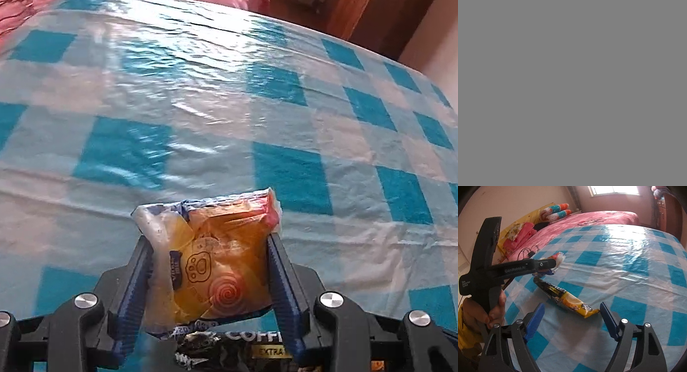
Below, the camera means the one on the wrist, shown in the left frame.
Input: The checked table at (313,120) is further than the crinkly snack pack at (214,264) by how much? (in cm)
Output: 14 cm
Input: In terms of distance from the camera, does the point at (303,115) exceed the point at (206,186)? Yes or no?
Output: Yes
Input: Please report the distance between the lens and the point at (276,143). (in cm)
Output: 22 cm
Input: Could you estimate how far the point at (344,349) is from the camera? (in cm)
Output: 6 cm
Input: How far away from the viewer does the point at (178,186) sit? (in cm)
Output: 18 cm
